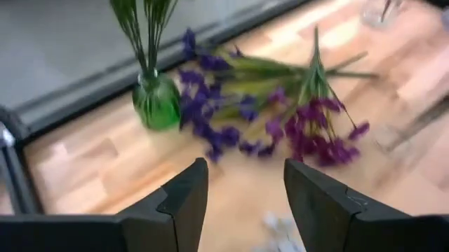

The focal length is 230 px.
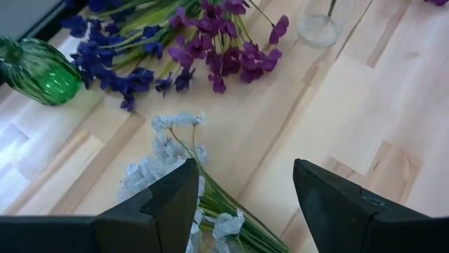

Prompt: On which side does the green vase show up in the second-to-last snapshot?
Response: left

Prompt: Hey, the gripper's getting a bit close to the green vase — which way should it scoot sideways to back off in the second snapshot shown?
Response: right

